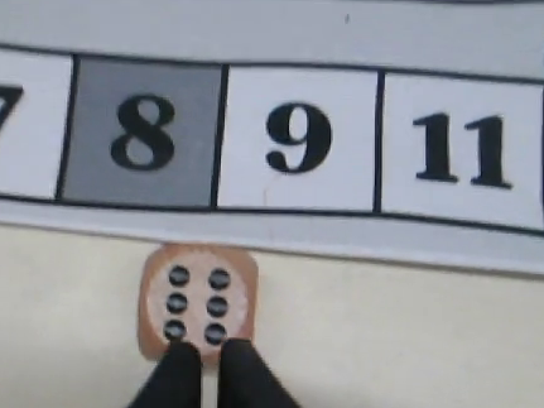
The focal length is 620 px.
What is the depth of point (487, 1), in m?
0.19
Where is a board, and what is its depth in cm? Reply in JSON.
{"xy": [165, 14], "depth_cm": 19.5}
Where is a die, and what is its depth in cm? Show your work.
Position in the image: (200, 301)
Opposite edges: (139, 300), (255, 309)
Apparent span = √((255 - 139)² + (309 - 300)²) = 116 px
Actual span ≈ 2.9 cm
Distance = focal length × actual span / apparent span = 620 × 2.9 / 116 = 15.5 cm
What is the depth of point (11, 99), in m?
0.19
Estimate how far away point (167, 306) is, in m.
0.15
